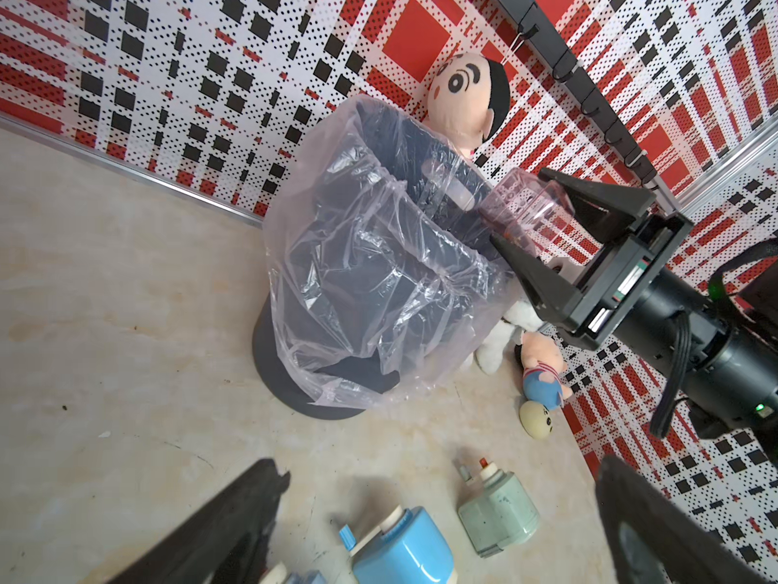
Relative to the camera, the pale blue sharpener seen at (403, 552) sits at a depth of 11.5 inches.
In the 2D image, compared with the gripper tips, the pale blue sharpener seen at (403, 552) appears lower.
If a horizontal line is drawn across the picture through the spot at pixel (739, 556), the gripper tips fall above it.
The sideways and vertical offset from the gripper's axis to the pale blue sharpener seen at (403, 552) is 1.1 inches left and 9.4 inches down.
